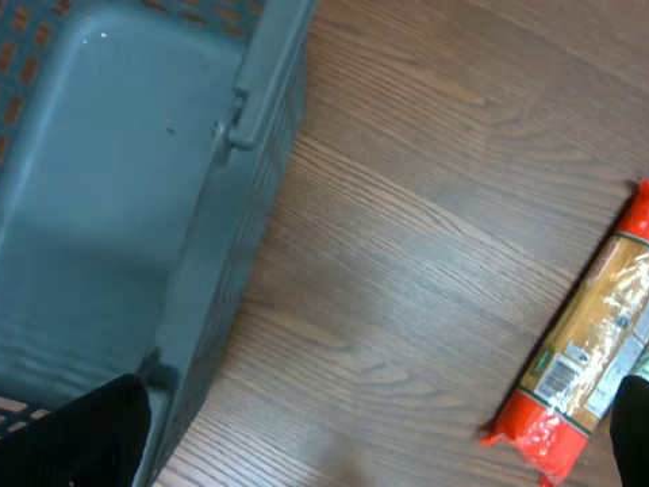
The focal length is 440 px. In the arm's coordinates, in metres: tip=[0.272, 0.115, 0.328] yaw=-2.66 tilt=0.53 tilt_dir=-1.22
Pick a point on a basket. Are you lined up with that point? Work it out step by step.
Basket: pixel (121, 103)
Where the gripper would land: (345, 302)
Gap right in the picture ≈ -0.216 m
Gap up in the picture ≈ 0.186 m
Picture right, in the arm's axes = (cos(yaw), sin(yaw)) = (cos(-2.66), sin(-2.66)) = (-0.886, -0.463)
Picture up, in the arm's axes = (-sin(yaw), cos(yaw)) = (0.463, -0.886)
Move = gap right × picture right + gap up × picture up = -0.216 × (-0.886, -0.463) + 0.186 × (0.463, -0.886) = (0.277, -0.065) m
Goal = tip + move = (0.272, 0.115) + (0.277, -0.065) = (0.549, 0.050) m
Length of the move = √(0.277² + (-0.065)²) = 0.285 m
Lined up (within 0.02 m)? 0.285 ≥ 0.02, so no
